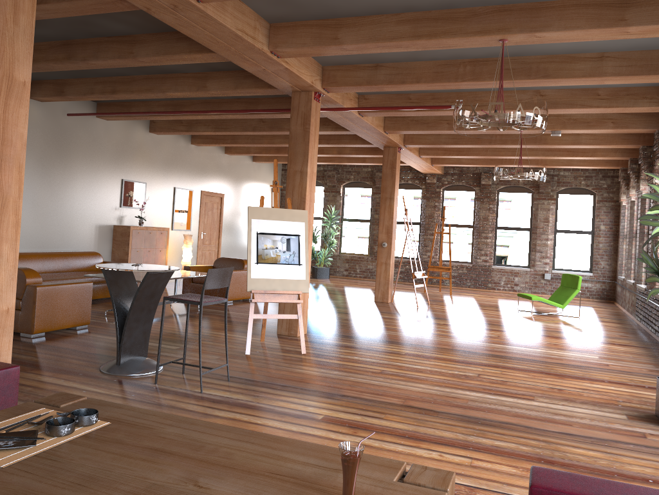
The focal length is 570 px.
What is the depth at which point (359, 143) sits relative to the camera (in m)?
11.5

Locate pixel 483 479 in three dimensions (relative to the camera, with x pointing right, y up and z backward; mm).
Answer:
(866, -1452, -3204)

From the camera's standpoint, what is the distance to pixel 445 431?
3968 millimetres

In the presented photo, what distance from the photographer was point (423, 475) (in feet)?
6.21

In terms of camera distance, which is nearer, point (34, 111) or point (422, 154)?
point (34, 111)

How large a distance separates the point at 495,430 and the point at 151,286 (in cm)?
307

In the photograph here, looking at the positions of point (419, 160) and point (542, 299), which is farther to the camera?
point (419, 160)

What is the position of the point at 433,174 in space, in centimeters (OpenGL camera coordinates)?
(285, 126, -1563)

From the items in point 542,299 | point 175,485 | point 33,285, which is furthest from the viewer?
point 542,299

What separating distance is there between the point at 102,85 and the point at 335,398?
20.0ft

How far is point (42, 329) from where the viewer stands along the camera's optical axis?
20.4ft

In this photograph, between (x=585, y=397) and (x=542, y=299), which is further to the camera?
(x=542, y=299)

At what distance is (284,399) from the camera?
14.7 ft

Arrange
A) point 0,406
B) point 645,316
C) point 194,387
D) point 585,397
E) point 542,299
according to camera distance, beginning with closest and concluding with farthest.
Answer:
point 0,406, point 194,387, point 585,397, point 645,316, point 542,299

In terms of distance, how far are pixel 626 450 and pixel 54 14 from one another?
5.73 meters

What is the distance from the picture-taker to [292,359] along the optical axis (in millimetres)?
5884

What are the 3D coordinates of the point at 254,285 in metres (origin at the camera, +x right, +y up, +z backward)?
(-0.81, -0.70, -6.14)

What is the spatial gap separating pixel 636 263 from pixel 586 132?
375 cm

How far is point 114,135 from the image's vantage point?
1071 cm

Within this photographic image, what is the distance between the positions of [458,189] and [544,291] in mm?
3481

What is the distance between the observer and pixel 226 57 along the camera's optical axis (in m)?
5.93

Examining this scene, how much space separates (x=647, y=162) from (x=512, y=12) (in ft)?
20.3

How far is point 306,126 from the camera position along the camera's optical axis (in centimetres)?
717
